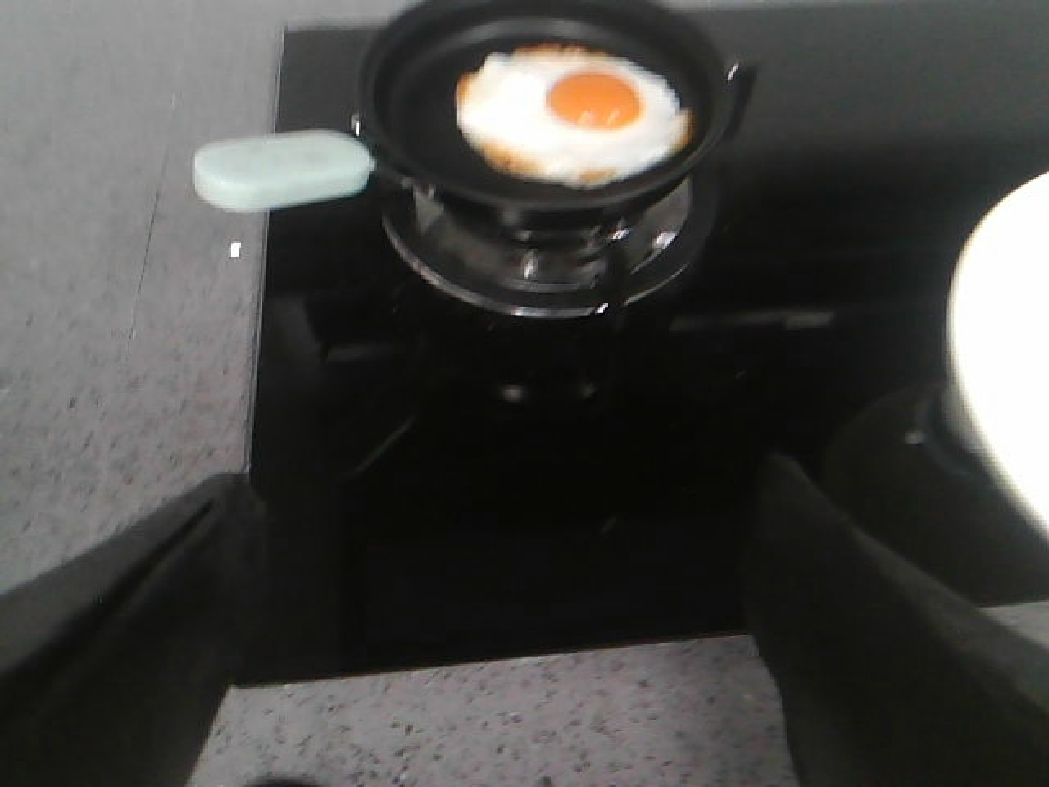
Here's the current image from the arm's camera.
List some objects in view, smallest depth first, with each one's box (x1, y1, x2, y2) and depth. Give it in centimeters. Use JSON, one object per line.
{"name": "white round object", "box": [949, 174, 1049, 535], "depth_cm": 29.3}
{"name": "black gas stove", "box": [243, 0, 1049, 682], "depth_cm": 34.0}
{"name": "fried egg", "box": [456, 44, 693, 189], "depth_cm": 36.2}
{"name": "black frying pan", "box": [361, 0, 738, 226], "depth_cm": 38.8}

